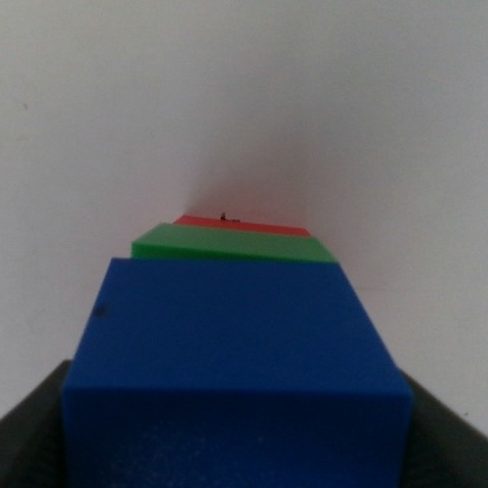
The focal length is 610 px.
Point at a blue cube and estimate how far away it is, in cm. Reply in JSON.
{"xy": [231, 338], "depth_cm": 11.8}
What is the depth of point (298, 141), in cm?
23.9
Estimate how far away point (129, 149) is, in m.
0.24
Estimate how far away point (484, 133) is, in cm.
23.0
